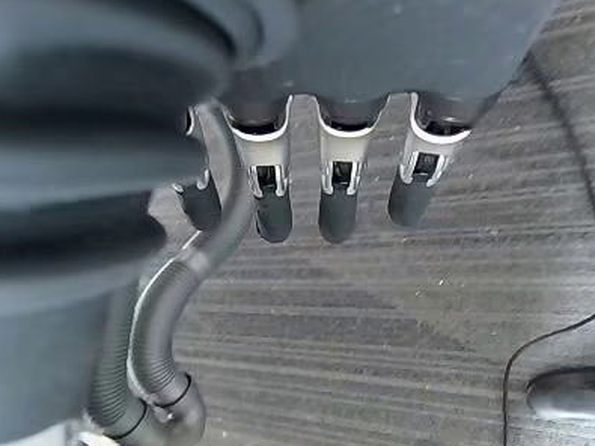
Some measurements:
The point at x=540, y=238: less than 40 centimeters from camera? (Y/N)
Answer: N
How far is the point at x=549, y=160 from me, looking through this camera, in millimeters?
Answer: 598 millimeters
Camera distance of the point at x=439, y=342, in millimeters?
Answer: 697 millimeters
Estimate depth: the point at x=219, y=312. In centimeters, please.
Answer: 91 centimeters
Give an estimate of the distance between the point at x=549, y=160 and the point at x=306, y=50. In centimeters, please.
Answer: 60 centimeters
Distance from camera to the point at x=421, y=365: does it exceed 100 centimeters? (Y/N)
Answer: N
